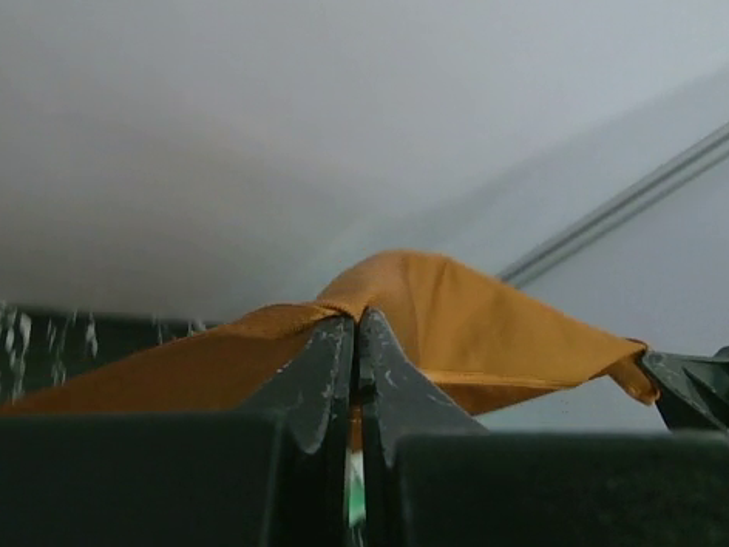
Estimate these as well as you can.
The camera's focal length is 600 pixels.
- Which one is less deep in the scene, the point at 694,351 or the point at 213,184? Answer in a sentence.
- Pretty sure it's the point at 213,184.
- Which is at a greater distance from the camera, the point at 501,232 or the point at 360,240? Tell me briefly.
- the point at 501,232
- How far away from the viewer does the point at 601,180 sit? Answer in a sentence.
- It's about 77.8 centimetres away.
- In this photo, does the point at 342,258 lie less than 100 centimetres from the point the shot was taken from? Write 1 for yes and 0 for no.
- 1
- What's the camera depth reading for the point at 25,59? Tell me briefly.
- Estimated at 34.8 centimetres.
